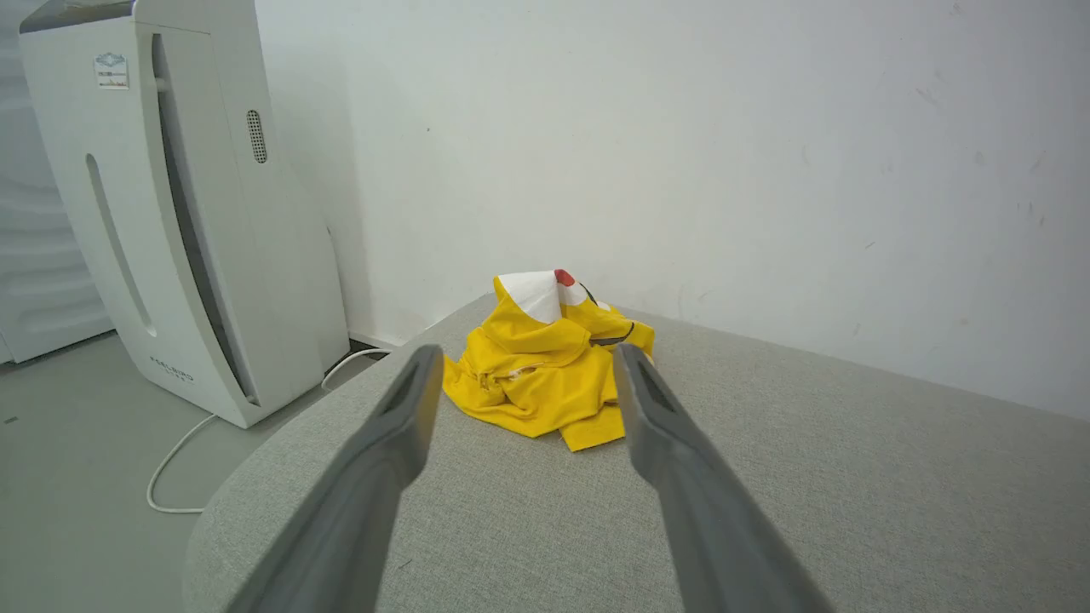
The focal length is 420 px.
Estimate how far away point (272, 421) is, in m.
0.87
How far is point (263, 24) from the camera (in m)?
0.90
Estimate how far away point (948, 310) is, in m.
0.58
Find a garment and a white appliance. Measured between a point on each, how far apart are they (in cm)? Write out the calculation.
Garment: pixel (528, 381), depth ≈ 35.1 cm
White appliance: pixel (202, 232), depth ≈ 68.8 cm
Gap across the image ≈ 58.1 cm
Depth gap = 68.8 - 35.1 = 33.7 cm
Straight-line distance = √(gap across the image² + depth gap²) = √(58.1² + 33.7²) = 67.2 cm
